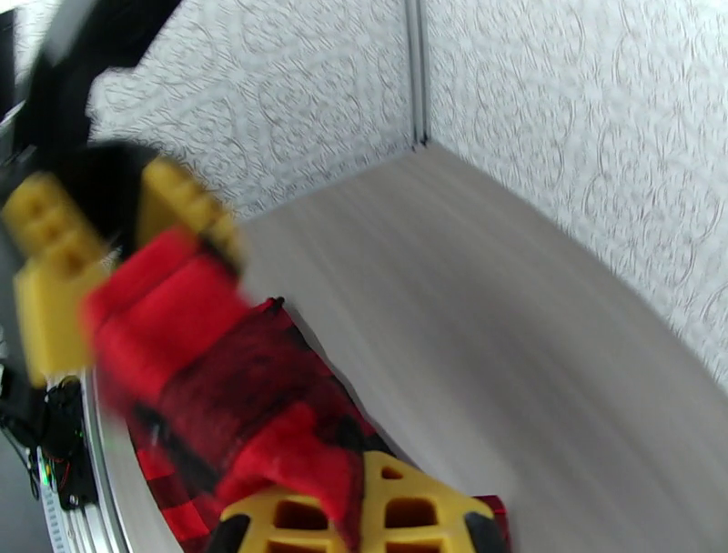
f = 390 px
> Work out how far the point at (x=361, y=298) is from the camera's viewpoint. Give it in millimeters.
465
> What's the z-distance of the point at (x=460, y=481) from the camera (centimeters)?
30.9
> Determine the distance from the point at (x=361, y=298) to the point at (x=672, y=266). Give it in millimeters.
424
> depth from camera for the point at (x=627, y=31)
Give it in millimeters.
274
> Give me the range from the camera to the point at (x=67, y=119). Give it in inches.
4.0
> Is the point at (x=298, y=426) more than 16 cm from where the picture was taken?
nope
